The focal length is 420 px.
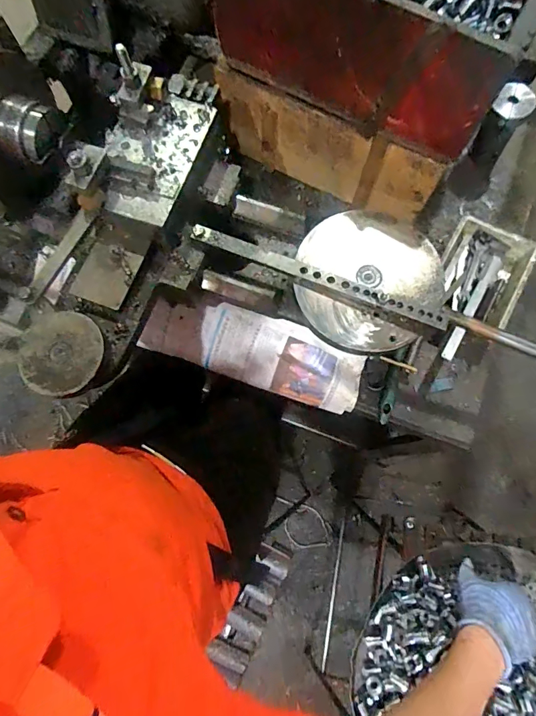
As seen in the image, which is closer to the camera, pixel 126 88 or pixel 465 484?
pixel 126 88

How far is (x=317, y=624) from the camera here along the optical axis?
3.826 ft

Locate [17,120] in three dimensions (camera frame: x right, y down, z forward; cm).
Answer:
(-28.4, -26.9, 47.7)

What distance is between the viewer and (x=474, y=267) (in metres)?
0.667

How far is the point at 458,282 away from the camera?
2.153 feet

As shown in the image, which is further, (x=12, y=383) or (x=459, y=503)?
(x=12, y=383)

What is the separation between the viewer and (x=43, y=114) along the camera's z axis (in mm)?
474

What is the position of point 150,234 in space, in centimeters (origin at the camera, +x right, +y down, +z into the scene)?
(-15.0, -15.7, 53.6)

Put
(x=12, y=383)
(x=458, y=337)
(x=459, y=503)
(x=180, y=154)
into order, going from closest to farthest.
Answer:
(x=180, y=154) → (x=458, y=337) → (x=459, y=503) → (x=12, y=383)

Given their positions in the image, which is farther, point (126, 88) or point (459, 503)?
point (459, 503)

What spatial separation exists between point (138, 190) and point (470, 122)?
0.398m

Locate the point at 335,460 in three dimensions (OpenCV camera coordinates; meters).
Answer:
(0.209, 0.319, 1.306)

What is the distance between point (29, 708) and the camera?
0.152m

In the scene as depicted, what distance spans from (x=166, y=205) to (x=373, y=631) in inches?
25.54

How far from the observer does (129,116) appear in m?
0.515

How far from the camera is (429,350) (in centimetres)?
64.5

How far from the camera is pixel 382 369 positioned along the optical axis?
637mm

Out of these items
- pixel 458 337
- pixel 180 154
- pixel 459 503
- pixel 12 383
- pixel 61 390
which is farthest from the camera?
pixel 12 383

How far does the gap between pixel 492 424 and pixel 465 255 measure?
858 millimetres

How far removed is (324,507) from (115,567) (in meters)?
1.111

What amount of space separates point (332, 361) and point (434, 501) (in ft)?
2.791

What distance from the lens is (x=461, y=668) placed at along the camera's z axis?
411 mm

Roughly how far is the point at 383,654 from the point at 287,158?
0.758 m
